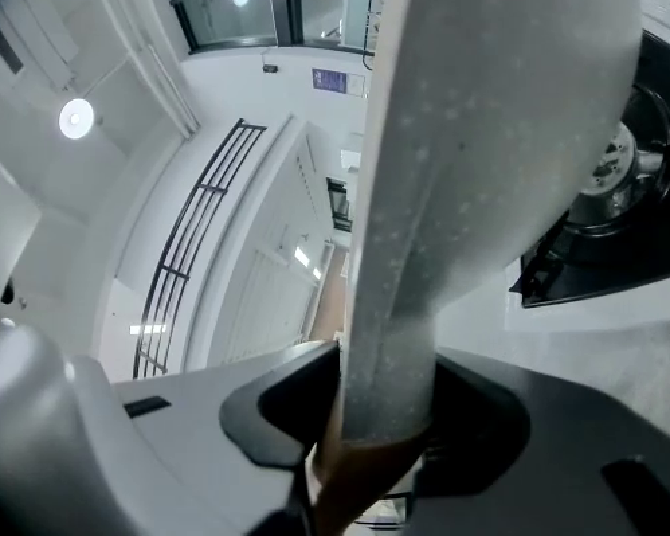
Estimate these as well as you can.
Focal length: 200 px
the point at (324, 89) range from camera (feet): 6.9
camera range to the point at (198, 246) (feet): 8.8
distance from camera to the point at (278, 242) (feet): 12.8
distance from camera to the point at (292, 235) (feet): 13.7
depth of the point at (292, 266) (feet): 14.8
